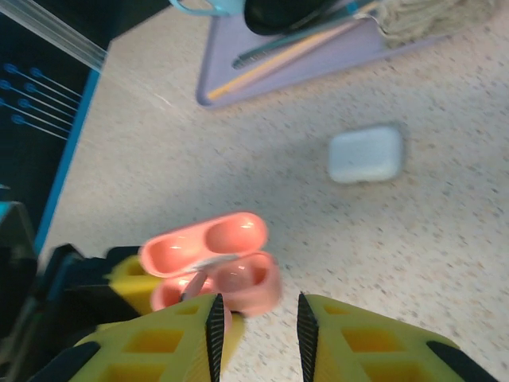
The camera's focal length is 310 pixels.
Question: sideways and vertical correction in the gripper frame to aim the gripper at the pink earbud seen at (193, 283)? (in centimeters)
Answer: 3.0 cm to the left and 2.7 cm down.

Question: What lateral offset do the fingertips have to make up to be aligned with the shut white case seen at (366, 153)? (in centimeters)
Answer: 8.4 cm to the right.

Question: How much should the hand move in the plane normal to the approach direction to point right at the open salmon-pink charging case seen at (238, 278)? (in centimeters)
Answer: 0.9 cm to the left and 2.7 cm down.

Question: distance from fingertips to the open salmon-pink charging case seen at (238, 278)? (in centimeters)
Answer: 5.3 cm.

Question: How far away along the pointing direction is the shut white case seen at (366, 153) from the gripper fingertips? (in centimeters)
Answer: 16.3 cm.

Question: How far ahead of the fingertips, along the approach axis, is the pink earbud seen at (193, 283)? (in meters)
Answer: 0.041 m.

